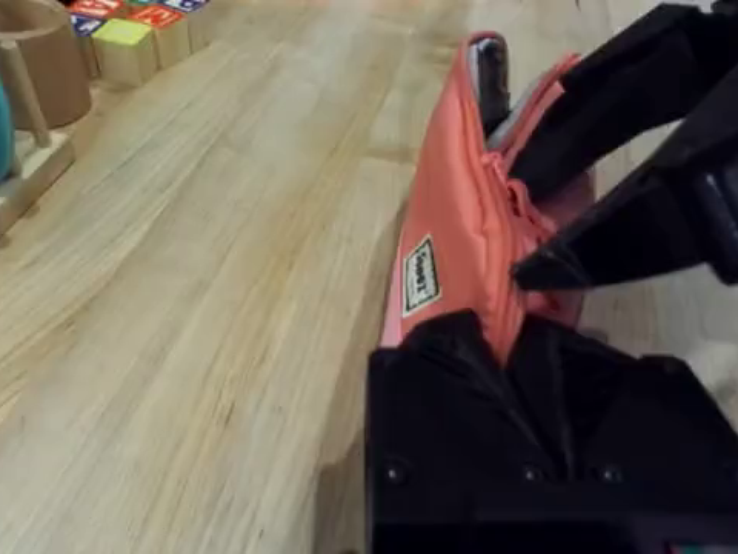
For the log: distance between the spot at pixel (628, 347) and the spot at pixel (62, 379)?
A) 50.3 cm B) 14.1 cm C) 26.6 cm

C

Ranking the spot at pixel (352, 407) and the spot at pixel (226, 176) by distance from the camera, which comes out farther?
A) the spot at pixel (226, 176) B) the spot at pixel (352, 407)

A

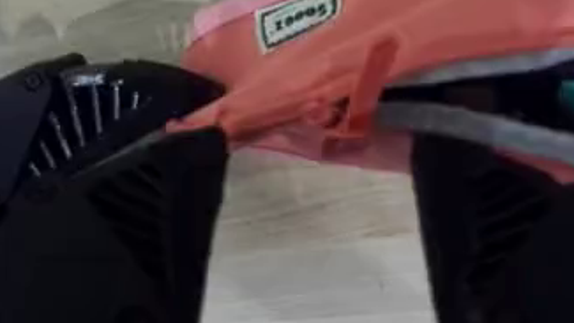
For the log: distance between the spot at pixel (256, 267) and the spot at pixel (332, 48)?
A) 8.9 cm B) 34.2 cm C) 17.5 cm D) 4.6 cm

C

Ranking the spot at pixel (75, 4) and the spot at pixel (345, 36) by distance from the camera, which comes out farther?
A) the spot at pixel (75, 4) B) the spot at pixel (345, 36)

A

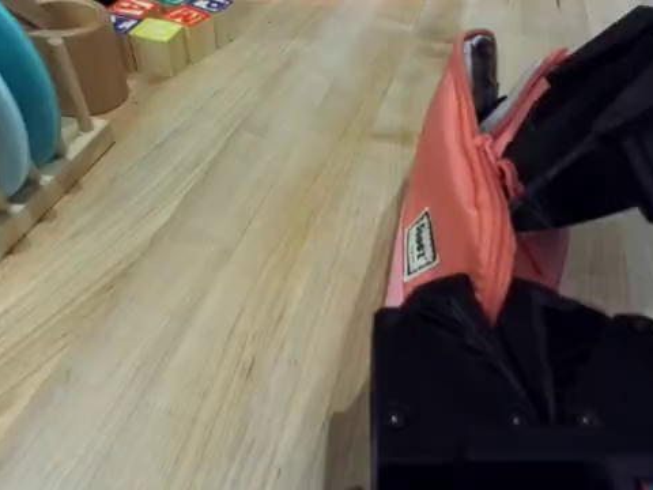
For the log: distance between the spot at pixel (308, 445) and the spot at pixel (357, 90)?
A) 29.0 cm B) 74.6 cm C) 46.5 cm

A

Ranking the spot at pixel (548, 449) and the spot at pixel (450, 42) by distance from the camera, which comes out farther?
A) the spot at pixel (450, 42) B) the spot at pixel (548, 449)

A

